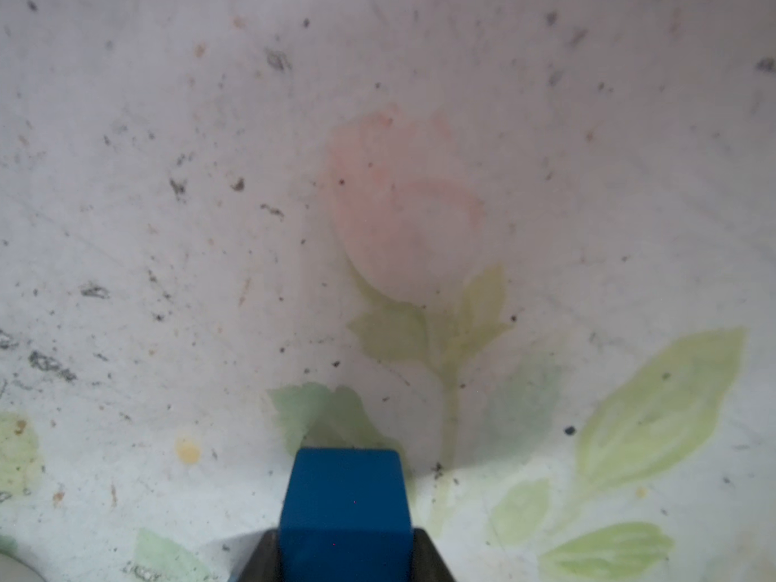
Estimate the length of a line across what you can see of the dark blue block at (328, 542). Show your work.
Actual size: about 2.8 cm
Edges: (279, 542), (411, 543)
Size in pixels = sqrt((411 - 279)^2 + (543 - 542)^2) = 132 px
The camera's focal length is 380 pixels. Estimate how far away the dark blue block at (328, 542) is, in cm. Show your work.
Distance = focal length * actual size / size in pixels = 380 * 2.8 / 132 = 8.1 cm
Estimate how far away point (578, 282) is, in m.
0.092
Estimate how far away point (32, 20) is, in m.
0.080
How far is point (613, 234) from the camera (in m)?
0.088
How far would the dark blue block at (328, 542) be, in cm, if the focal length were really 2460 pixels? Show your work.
Distance = focal length * actual size / size in pixels = 2460 * 2.8 / 132 = 52.2 cm
